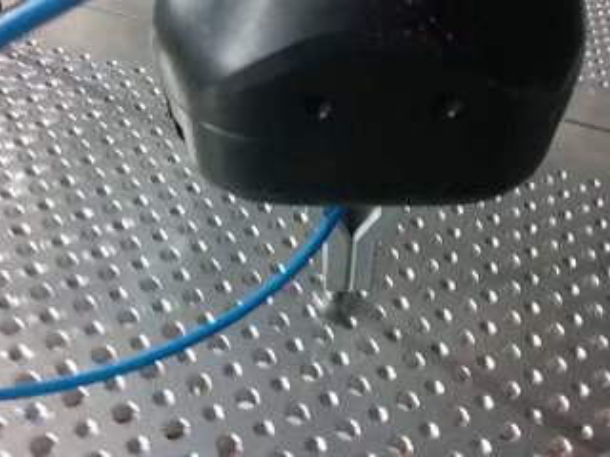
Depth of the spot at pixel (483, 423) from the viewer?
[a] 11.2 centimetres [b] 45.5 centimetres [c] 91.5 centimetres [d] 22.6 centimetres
[d] 22.6 centimetres
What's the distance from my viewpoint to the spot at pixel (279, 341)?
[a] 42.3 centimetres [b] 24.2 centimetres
[b] 24.2 centimetres
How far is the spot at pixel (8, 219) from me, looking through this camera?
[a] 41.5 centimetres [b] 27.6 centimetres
[b] 27.6 centimetres
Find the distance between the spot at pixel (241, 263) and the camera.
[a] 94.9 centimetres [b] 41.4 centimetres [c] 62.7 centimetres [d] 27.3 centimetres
[d] 27.3 centimetres
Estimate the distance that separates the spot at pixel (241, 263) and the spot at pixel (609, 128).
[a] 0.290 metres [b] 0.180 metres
[a] 0.290 metres
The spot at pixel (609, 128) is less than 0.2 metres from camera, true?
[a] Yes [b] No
[b] No
